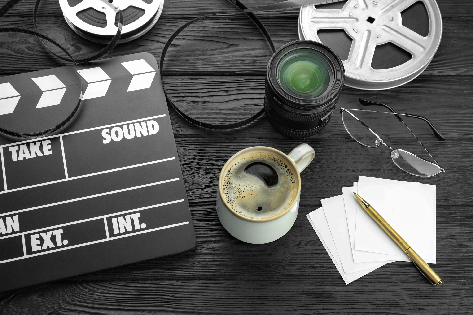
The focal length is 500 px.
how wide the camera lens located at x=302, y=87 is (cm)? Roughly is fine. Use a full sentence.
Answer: The estimated width of the camera lens located at x=302, y=87 is 8 centimeters.
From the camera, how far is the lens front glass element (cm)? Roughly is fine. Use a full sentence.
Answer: Looking through the camera, the lens front glass element is about 53 centimeters away.
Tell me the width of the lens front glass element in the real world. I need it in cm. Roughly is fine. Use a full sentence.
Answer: The true width of the lens front glass element is 6 centimeters.
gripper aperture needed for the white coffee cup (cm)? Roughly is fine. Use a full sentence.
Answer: The white coffee cup is approximately 9 centimeters in width.
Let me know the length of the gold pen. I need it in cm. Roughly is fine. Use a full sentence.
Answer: In real life, the gold pen is about 13 centimeters long.
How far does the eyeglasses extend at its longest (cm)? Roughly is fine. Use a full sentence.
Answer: The maximum extent of the eyeglasses is roughly 14 centimeters.
